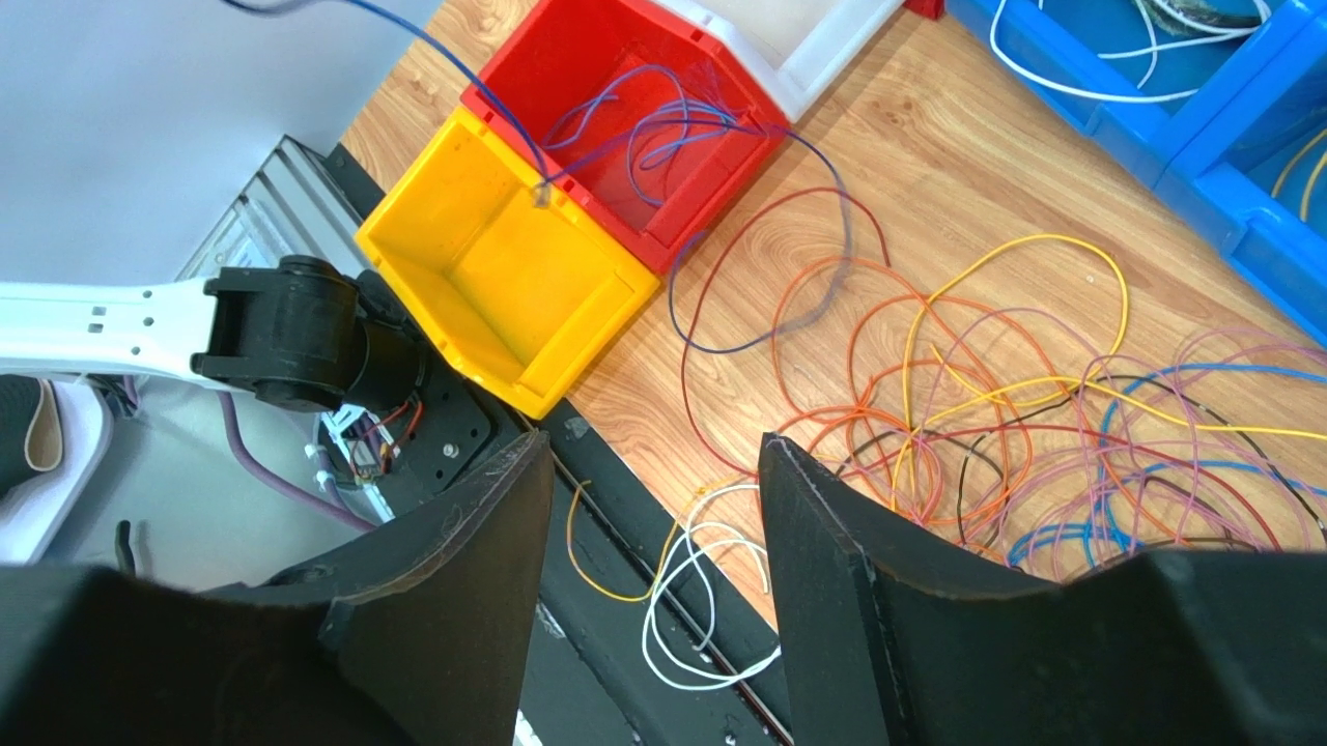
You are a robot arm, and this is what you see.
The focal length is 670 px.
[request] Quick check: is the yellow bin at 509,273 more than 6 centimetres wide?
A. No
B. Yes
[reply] B.
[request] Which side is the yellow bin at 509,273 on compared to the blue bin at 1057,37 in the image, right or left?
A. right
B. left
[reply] B.
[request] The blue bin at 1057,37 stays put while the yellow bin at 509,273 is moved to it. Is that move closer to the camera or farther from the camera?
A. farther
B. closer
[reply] B.
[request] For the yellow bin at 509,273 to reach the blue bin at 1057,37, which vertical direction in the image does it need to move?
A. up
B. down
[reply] A.
